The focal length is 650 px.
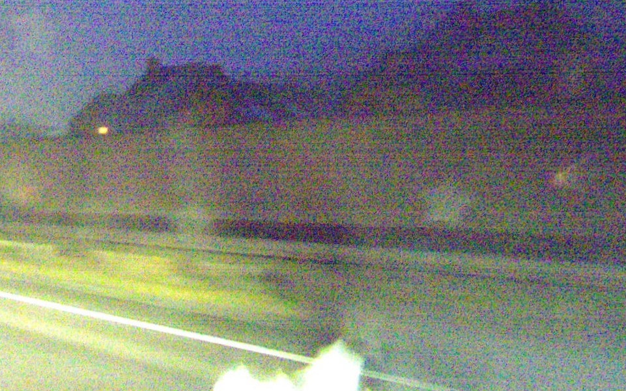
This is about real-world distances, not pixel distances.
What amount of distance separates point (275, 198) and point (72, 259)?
3.83 meters

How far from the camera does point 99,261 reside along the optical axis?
993 centimetres

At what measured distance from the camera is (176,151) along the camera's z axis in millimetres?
9179

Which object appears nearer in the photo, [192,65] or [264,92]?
[192,65]

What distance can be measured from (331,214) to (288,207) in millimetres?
625

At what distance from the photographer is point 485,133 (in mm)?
6790

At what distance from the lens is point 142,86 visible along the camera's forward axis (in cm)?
5857

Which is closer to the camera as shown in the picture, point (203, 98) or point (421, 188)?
point (421, 188)

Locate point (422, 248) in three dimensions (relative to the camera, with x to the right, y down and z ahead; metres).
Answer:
(1.14, 0.54, 7.17)

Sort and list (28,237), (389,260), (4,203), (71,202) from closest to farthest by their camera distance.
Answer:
(389,260), (28,237), (71,202), (4,203)

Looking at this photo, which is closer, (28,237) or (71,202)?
(28,237)

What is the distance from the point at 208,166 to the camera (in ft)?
29.1

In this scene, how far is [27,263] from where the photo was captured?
9.79 metres

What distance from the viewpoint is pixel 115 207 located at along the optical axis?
10038mm

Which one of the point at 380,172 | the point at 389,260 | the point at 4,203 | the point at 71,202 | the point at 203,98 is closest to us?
the point at 389,260

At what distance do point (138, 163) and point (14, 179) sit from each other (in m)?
3.63

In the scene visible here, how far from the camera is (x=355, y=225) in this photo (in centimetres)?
762

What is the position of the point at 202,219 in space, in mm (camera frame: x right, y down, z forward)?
(-1540, 325, 8943)

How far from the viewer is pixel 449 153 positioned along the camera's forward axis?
6.98 m

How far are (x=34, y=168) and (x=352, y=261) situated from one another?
730 cm

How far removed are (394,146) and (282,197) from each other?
163 cm

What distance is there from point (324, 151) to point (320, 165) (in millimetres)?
176

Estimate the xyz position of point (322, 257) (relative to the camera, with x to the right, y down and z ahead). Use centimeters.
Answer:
(9, 61, 664)
